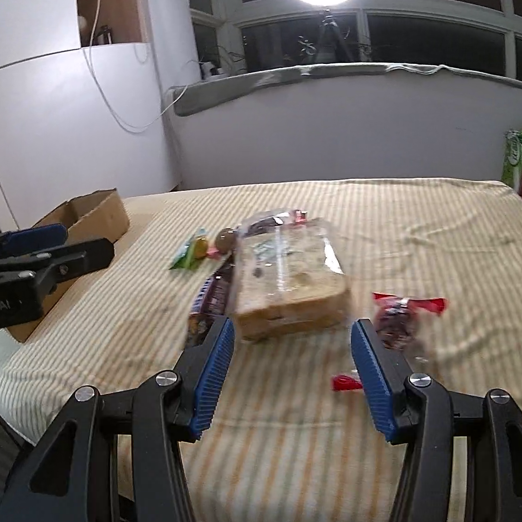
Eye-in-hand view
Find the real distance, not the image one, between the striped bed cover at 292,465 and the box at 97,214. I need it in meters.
0.356 m
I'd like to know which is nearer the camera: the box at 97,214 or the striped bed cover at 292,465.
the striped bed cover
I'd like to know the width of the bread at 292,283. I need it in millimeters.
76 mm
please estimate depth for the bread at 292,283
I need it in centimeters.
19.5 cm
